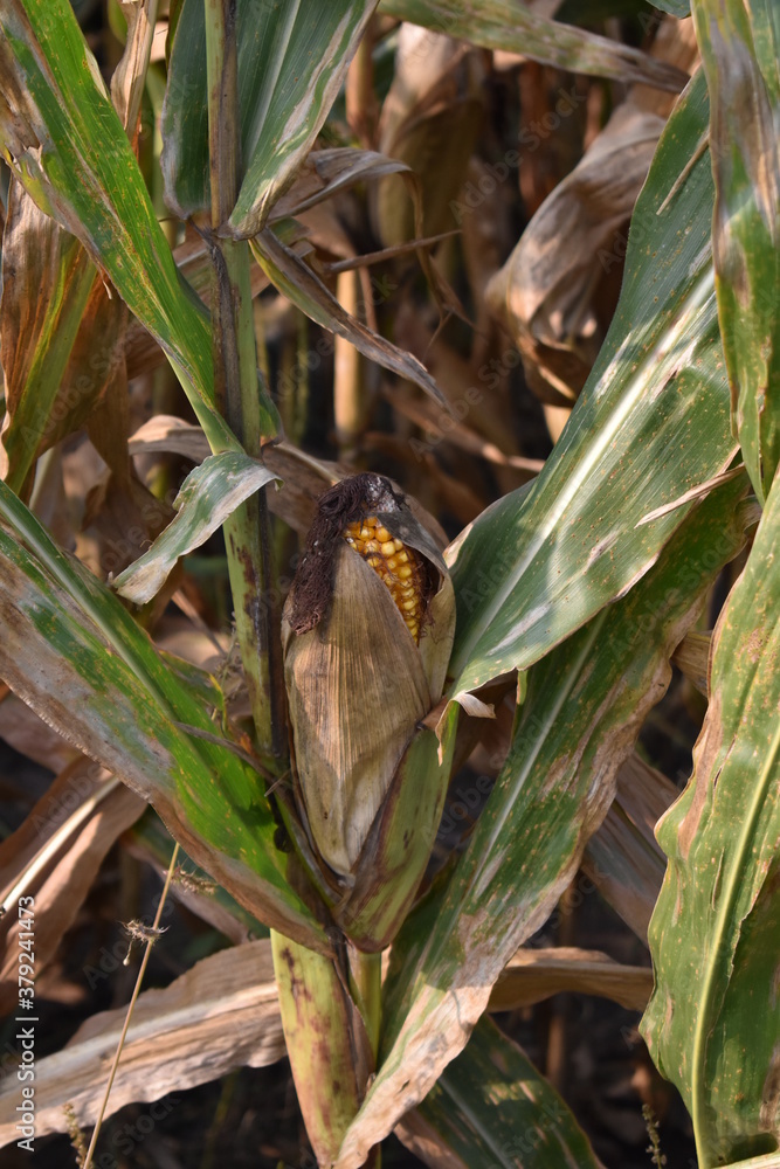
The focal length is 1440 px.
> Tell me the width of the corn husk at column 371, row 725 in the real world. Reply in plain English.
Close to 7 cm.
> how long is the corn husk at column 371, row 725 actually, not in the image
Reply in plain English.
I'd say 22 cm.
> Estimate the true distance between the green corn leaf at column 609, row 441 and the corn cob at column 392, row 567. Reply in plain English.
About 13 cm apart.
